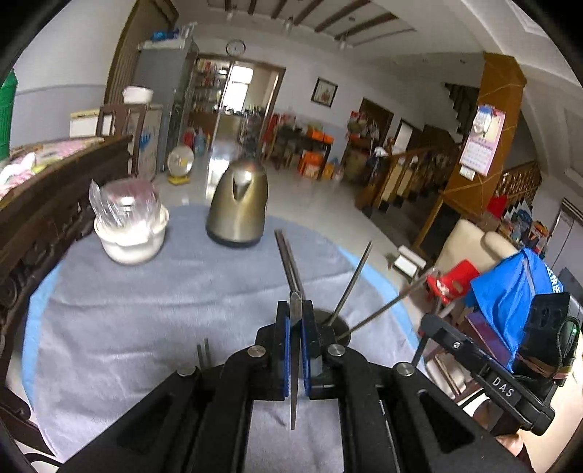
Could you tell me how long the metal kettle seen at (235,221) is in the real world?

21.0 centimetres

Estimate depth: the grey cloth seen at (120,327).

27.0 centimetres

Which of the white bowl seen at (132,94) and the metal kettle seen at (235,221) is the camera farther from?

The white bowl

